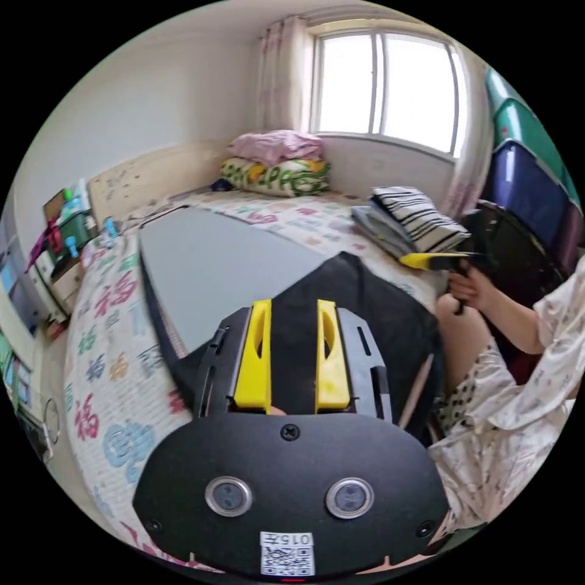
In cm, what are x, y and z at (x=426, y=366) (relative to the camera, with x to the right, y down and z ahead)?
(35.1, 18.0, 35.9)

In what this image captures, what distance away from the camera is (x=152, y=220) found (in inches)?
46.08

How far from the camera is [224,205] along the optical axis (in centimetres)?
130.4

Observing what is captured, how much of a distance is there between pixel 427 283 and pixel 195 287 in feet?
2.99

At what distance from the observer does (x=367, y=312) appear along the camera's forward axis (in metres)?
0.43

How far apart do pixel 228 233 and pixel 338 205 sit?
3.466ft

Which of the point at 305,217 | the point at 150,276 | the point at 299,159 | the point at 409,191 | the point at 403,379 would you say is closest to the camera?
the point at 403,379

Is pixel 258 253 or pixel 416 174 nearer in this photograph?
pixel 258 253

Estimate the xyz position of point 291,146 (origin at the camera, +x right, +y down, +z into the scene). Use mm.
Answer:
(-40, -1428, 1234)

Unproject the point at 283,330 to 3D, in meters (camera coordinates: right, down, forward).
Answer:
(-0.028, 0.072, 0.387)

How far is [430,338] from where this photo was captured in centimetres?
39.9

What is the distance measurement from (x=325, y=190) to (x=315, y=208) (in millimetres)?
811

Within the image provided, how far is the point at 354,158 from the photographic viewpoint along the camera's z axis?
4.574 ft

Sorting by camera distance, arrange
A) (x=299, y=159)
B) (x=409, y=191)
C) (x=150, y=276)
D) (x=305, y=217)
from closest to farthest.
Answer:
(x=150, y=276) < (x=409, y=191) < (x=305, y=217) < (x=299, y=159)

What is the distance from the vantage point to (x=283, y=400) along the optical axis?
28.6 centimetres

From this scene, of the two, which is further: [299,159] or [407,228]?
[299,159]

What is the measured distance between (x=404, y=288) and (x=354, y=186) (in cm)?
159.8

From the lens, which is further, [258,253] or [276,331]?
[258,253]

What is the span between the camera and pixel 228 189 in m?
1.83

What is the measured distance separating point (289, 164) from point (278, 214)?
0.73 meters

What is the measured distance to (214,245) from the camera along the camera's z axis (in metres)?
0.72

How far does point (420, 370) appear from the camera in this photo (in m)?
0.35

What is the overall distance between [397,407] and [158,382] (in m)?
0.55
